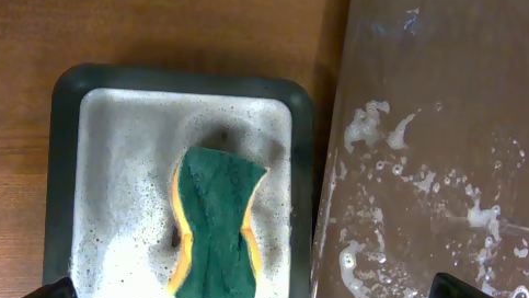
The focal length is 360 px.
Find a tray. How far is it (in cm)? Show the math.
Pixel: (131, 114)
Edges: (47, 214), (310, 218)
Apparent size = √((310 − 47)² + (218 − 214)²) = 263 px
Real size ≈ 21.0 cm
Distance from the camera = focal length × real size / apparent size = 360 × 21.0 / 263 = 28.7 cm
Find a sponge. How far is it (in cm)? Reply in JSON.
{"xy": [217, 179], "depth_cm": 26.8}
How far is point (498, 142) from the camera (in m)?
0.352
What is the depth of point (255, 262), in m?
0.276
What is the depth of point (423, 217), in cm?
33.2
